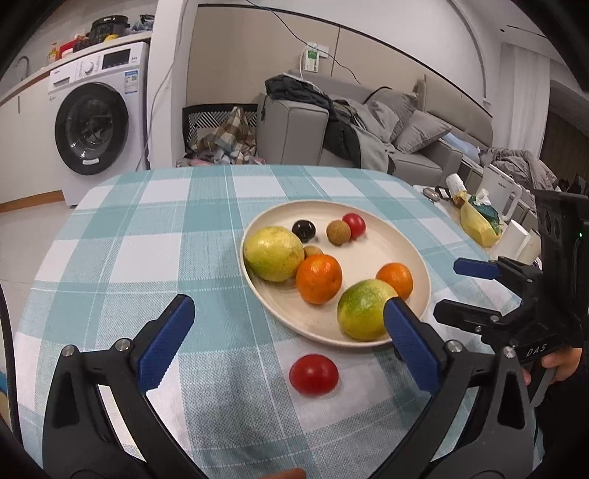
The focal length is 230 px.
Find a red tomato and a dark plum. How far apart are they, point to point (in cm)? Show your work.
Red tomato: pixel (354, 226), depth ≈ 26.2 cm
Dark plum: pixel (304, 230), depth ≈ 24.5 cm
Offset across the image ≈ 6.2 cm
Depth offset = 26.2 - 24.5 = 1.7 cm
Total distance = √(offset across the image² + depth offset²) = √(6.2² + 1.7²) = 6.4 cm
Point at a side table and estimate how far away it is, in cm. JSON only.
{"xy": [452, 212], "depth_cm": 65.0}
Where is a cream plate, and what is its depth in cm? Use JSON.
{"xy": [383, 254], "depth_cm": 25.9}
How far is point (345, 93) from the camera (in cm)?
140.6
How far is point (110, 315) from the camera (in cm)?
14.1
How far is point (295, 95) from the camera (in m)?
0.886
